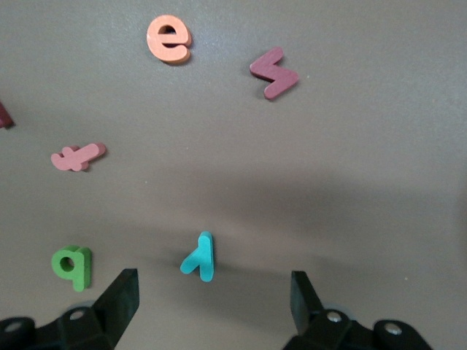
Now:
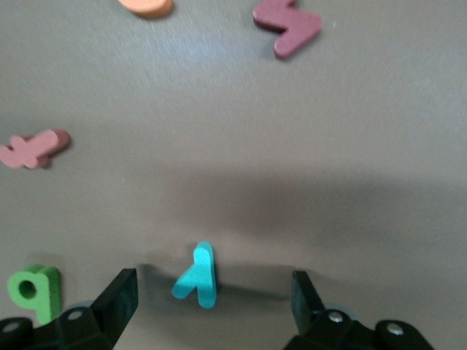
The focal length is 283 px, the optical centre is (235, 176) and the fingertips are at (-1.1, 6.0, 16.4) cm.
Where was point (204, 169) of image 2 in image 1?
[209, 176]
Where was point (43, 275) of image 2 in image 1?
[80, 253]
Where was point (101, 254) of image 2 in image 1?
[125, 238]
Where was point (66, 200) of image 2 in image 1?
[100, 196]
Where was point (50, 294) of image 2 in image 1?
[84, 268]
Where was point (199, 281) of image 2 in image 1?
[201, 261]
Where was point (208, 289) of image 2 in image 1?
[208, 267]
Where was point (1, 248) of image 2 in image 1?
[46, 231]
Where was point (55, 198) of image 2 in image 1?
[91, 194]
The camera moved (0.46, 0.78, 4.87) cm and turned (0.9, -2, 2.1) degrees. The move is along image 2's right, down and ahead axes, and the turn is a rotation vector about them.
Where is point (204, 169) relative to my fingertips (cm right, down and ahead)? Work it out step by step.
Match in image 1: (209, 176)
Lens distortion: small
With the camera's turn undone = (209, 176) rotated by (-0.9, 2, -2.1) degrees = (219, 181)
Parallax in x = 219 - 204 = 15 px
Pixels from centre = 219 - 235 = -16 px
Depth = (focal length * move right - pixels from centre * move ahead) / parallax = (283 * 0.46 - (-16) * 4.87) / 15 = (130.18 - (-77.92)) / 15 = 208.1 / 15 = 13.9 cm
Right of the camera = (x - centre x) * depth / focal length = (204 - 235) * 13.9 / 283 = -1.5 cm
Down from the camera = (y - centre y) * depth / focal length = (169 - 176) * 13.9 / 283 = -0.3 cm
Offset = (right, down, depth) - fingertips = (-1.5, -0.3, 13.9) - (-1.1, 6.0, 16.4) = (-0.4, -6.3, -2.5) cm
Between the fingers? no
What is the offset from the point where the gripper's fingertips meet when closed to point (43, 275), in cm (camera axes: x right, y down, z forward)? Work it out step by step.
Match in image 1: (80, 253)
Lens distortion: small
With the camera's turn undone = (80, 253) rotated by (-0.9, 2, -2.1) degrees = (95, 262)
Parallax in x = 95 - 43 = 52 px
Pixels from centre = 95 - 235 = -140 px
Depth = (focal length * move right - pixels from centre * move ahead) / parallax = (283 * 0.46 - (-140) * 4.87) / 52 = (130.18 - (-681.8)) / 52 = 811.98 / 52 = 15.6 cm
Right of the camera: about -10.7 cm
Down from the camera: about 5.6 cm
Offset = (right, down, depth) - fingertips = (-10.7, 5.6, 15.6) - (-1.1, 6.0, 16.4) = (-9.6, -0.4, -0.8) cm
Between the fingers? no
